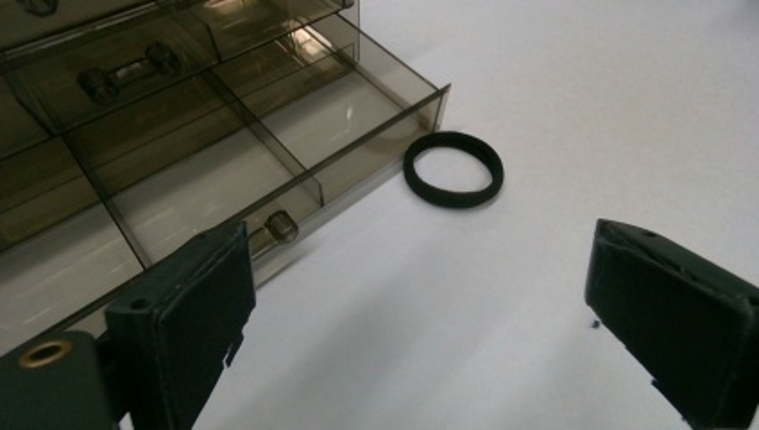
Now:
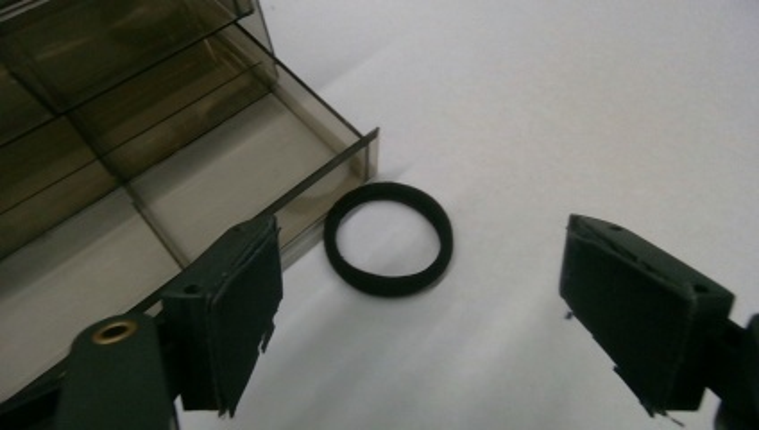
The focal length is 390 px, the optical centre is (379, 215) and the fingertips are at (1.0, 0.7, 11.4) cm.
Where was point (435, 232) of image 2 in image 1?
[488, 169]
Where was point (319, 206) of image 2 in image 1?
[400, 147]
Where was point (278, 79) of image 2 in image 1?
[359, 61]
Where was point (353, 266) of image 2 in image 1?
[427, 186]
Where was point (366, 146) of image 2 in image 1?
[440, 96]
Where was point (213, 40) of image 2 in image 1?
[309, 29]
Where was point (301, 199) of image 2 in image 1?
[380, 140]
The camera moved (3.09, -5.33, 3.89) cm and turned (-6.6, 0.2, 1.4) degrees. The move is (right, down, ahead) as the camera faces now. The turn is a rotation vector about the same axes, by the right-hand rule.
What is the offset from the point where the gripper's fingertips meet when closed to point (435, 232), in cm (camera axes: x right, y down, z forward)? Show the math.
Same point in image 1: (488, 169)
Lens distortion: small
Without the rotation = (488, 169) rotated by (6.6, -0.2, -1.4) degrees = (487, 120)
Disparity in y = 120 − 232 = -112 px
Pixels from centre = 120 − 215 = -95 px
Depth = (focal length × move down − pixels from centre × move ahead) / disparity = (390 × (-5.33) − (-95) × 3.89) / (-112) = (-2078.7 − (-369.55)) / (-112) = -1709.15 / (-112) = 15.3 cm
Right of the camera = (x − centre x) × depth / focal length = (435 − 379) × 15.3 / 390 = 2.2 cm
Down from the camera = (y − centre y) × depth / focal length = (232 − 215) × 15.3 / 390 = 0.7 cm
From the fingertips = (right, down, depth) − fingertips = (2.2, 0.7, 15.3) − (1.0, 0.7, 11.4) = (1.2, 0.0, 3.9) cm
Is that point where the fingertips would close? no
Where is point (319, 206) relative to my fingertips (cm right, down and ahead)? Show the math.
Same point in image 1: (400, 147)
Lens distortion: small
Without the rotation = (400, 147) rotated by (6.6, -0.2, -1.4) degrees = (397, 99)
Disparity in y = 99 − 206 = -107 px
Pixels from centre = 99 − 215 = -116 px
Depth = (focal length × move down − pixels from centre × move ahead) / disparity = (390 × (-5.33) − (-116) × 3.89) / (-107) = (-2078.7 − (-451.24)) / (-107) = -1627.46 / (-107) = 15.2 cm
Right of the camera = (x − centre x) × depth / focal length = (319 − 379) × 15.2 / 390 = -2.3 cm
Down from the camera = (y − centre y) × depth / focal length = (206 − 215) × 15.2 / 390 = -0.4 cm
From the fingertips = (right, down, depth) − fingertips = (-2.3, -0.4, 15.2) − (1.0, 0.7, 11.4) = (-3.3, -1.1, 3.8) cm
Is that point where the fingertips would close? no
